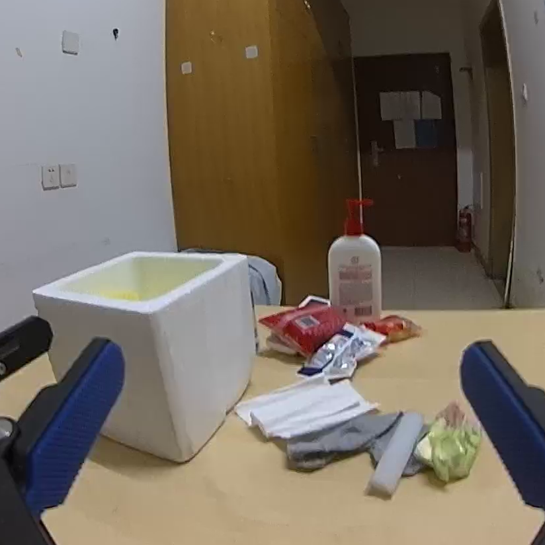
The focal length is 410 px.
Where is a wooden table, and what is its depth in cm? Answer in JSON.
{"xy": [290, 536], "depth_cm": 23.9}
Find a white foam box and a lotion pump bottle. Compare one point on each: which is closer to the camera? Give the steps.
White foam box: pixel (158, 344), depth ≈ 30.3 cm
Lotion pump bottle: pixel (354, 268), depth ≈ 60.6 cm
Depths: 30.3 < 60.6
Closer to the camera: white foam box
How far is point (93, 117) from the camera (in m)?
1.491
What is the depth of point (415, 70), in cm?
393.6
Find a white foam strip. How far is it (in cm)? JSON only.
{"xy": [395, 454], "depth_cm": 30.4}
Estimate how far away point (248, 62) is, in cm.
183.0
